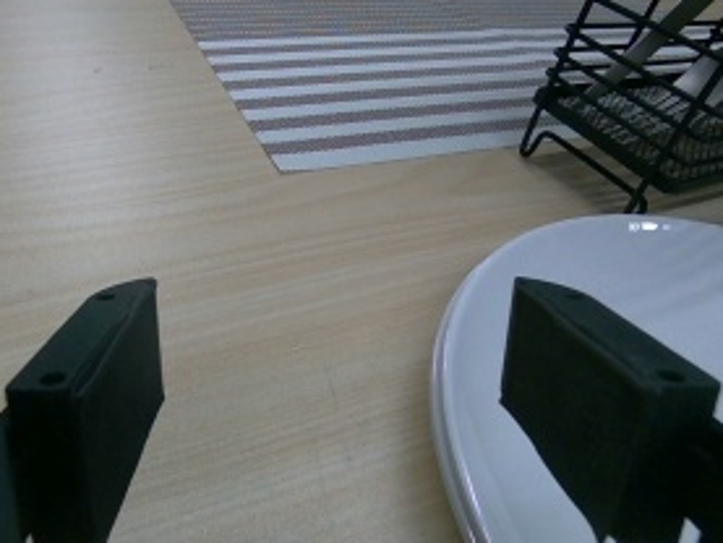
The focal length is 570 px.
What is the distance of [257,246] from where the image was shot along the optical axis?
8.22 inches

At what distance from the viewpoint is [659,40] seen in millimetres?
263

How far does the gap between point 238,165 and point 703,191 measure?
22.9cm

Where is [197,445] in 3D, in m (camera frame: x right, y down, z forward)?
(-0.044, 0.046, 0.146)

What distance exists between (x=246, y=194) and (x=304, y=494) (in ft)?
0.430

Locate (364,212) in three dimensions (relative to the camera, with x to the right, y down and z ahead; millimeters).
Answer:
(0, -24, 238)

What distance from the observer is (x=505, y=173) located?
0.927 ft

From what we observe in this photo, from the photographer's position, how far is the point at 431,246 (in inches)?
9.02

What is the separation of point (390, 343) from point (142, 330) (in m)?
0.108

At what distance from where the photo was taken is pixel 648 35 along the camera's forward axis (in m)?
0.264

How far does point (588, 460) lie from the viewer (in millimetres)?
82

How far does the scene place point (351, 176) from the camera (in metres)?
0.256

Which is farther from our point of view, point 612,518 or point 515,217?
point 515,217

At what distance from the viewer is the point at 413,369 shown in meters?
0.180

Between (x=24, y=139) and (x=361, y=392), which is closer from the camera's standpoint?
(x=361, y=392)

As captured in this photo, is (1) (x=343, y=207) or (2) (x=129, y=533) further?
(1) (x=343, y=207)

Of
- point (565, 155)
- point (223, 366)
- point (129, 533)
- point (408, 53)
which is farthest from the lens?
point (408, 53)

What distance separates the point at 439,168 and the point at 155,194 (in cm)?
13.2

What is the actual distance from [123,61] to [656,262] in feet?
0.914

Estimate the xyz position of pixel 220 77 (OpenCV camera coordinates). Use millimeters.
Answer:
(-79, -108, 309)

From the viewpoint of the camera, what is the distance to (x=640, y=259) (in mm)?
218

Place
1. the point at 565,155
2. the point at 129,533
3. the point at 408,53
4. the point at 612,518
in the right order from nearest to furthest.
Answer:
1. the point at 612,518
2. the point at 129,533
3. the point at 565,155
4. the point at 408,53

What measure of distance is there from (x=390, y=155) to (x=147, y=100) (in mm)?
125
